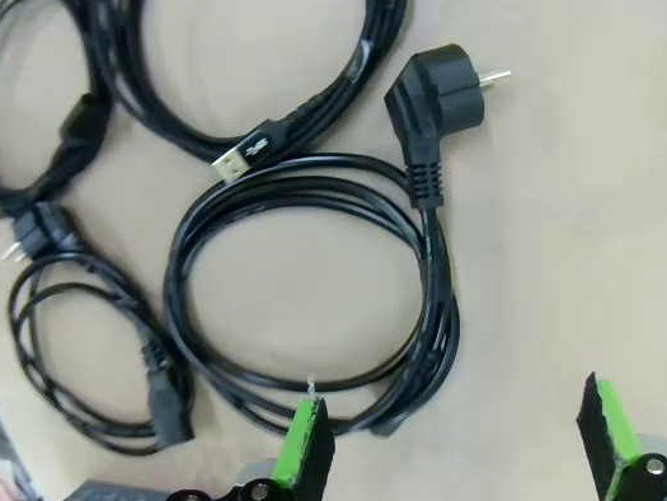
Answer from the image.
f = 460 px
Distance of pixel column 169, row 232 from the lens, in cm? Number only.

25.5

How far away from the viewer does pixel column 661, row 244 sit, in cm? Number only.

19.3

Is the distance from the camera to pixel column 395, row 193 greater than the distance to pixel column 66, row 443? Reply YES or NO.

NO

